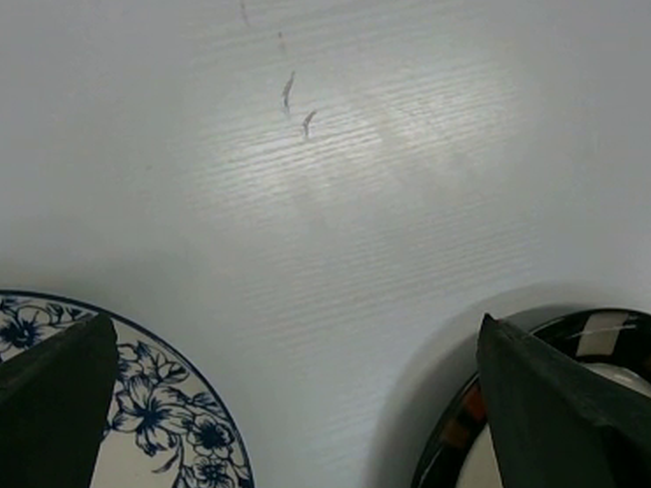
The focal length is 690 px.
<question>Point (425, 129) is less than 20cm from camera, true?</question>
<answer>No.</answer>
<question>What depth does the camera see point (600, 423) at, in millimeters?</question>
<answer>86mm from the camera.</answer>
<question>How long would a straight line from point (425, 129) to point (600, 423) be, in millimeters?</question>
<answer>The distance is about 270mm.</answer>
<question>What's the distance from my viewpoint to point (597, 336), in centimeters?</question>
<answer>I'd say 37cm.</answer>
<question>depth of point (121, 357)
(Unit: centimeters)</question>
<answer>That's 29cm.</answer>
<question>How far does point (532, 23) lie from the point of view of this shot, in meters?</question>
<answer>The camera is 0.36m from point (532, 23).</answer>
